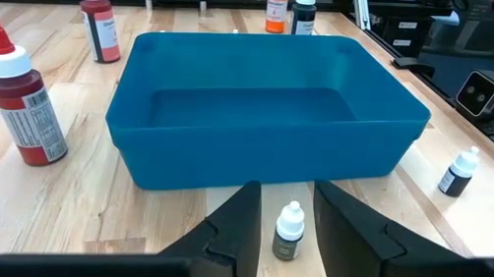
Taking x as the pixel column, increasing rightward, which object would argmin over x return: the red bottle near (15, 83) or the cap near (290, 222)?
The red bottle
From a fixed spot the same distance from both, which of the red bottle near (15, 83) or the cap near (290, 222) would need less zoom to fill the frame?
The red bottle
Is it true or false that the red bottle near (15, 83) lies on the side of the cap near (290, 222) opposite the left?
False
